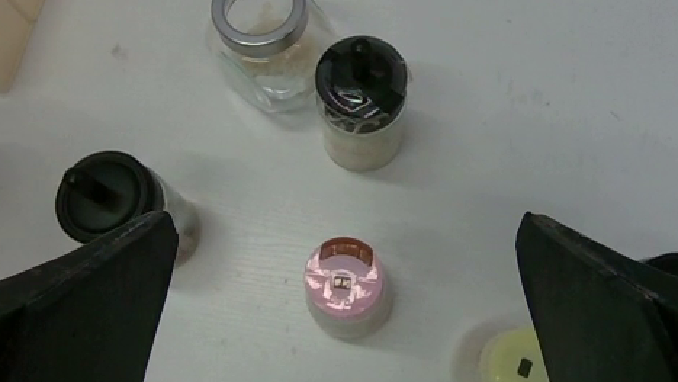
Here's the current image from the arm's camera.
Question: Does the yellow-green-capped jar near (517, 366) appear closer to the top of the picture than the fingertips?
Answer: no

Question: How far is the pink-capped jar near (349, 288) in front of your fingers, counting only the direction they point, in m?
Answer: 0.071

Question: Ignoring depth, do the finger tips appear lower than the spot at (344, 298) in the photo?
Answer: no

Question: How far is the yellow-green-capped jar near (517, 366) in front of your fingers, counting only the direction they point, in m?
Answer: 0.031

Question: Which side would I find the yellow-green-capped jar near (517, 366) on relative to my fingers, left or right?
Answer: right

